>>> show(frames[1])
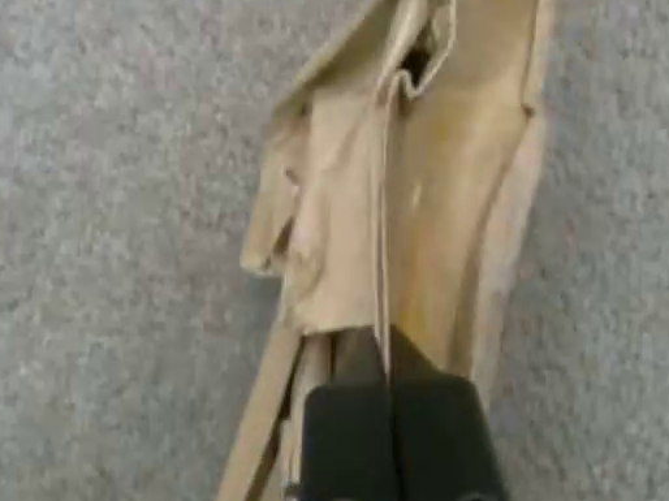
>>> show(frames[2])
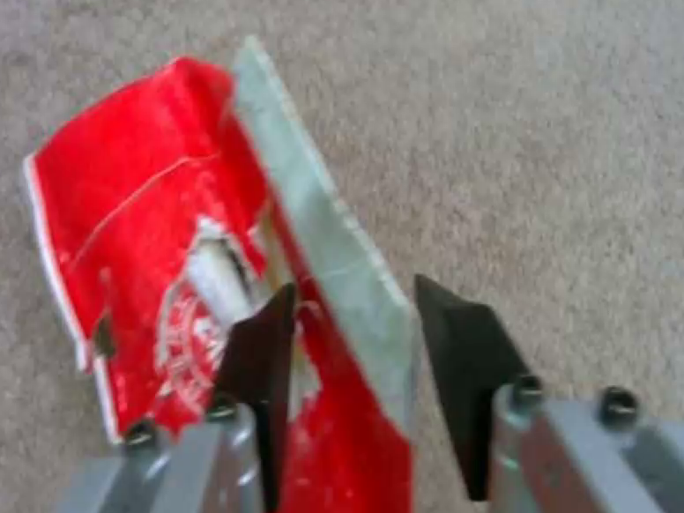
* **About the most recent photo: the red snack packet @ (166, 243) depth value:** 0.13 metres
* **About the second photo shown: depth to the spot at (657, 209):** 0.23 metres
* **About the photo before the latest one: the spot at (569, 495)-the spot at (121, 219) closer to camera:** the spot at (569, 495)
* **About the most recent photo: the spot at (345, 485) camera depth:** 0.12 metres
